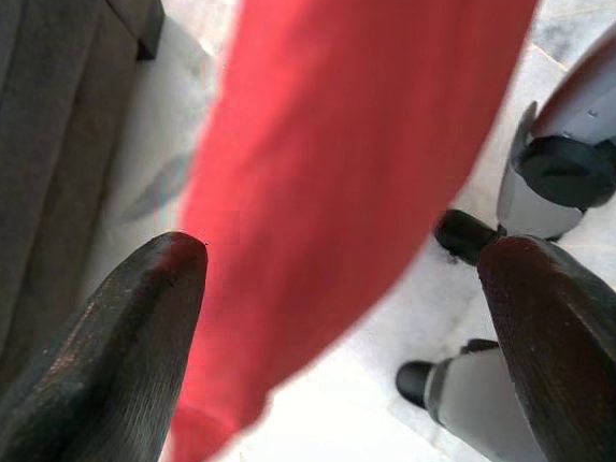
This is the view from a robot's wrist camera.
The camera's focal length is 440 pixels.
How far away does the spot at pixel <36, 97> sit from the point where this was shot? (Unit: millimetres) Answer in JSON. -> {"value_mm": 549}
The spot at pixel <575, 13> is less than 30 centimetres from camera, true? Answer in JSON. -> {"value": false}
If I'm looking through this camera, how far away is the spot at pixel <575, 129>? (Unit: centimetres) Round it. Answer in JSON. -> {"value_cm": 32}
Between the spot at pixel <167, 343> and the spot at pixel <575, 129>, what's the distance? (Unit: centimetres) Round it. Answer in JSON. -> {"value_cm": 35}
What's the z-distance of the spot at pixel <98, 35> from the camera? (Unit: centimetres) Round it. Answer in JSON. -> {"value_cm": 70}
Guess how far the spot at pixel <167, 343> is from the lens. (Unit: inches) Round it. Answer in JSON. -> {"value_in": 3}
